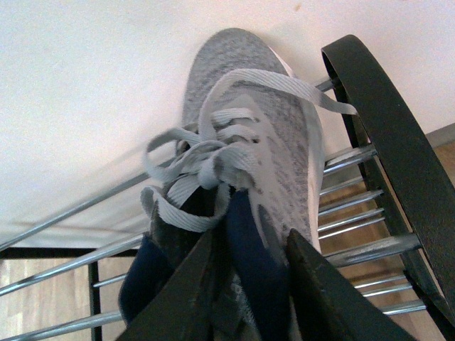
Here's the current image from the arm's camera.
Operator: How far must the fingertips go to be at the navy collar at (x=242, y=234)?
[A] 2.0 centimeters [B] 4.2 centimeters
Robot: [A] 2.0 centimeters
